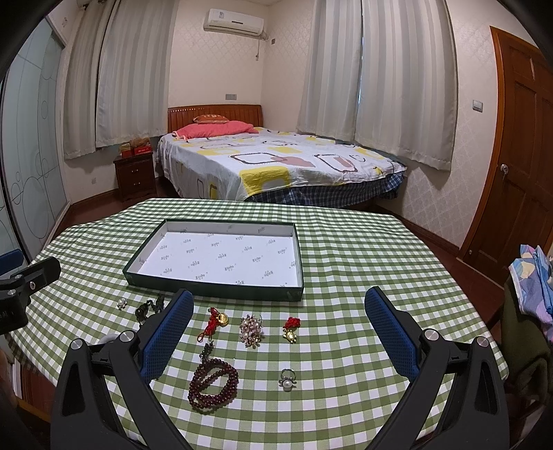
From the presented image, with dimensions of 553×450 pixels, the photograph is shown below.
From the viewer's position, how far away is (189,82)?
2.003 meters

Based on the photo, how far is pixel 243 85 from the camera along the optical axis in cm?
245.5

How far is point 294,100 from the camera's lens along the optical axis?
2.234 metres

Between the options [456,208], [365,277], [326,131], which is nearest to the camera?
[365,277]

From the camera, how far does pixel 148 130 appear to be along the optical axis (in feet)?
6.214

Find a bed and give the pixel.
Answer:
[276, 162]

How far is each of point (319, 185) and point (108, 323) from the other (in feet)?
3.075

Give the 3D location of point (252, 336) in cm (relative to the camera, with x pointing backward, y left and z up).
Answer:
(-26.4, 3.7, -14.3)

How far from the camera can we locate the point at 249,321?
0.926 feet

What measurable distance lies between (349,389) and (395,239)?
0.436m

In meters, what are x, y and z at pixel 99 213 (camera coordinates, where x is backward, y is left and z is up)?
(-1.591, 1.849, 0.184)

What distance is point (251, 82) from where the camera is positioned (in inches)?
98.35

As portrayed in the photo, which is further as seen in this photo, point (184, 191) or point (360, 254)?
point (184, 191)

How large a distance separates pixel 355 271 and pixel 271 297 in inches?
7.30

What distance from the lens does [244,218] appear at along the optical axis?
0.612m

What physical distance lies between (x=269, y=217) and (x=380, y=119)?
1499mm

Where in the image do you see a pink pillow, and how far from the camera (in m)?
[214,129], 2.021 m

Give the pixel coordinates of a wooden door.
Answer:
(518, 145)

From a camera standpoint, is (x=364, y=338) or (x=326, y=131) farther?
(x=326, y=131)

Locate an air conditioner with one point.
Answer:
(233, 20)

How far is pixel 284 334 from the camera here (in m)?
0.275
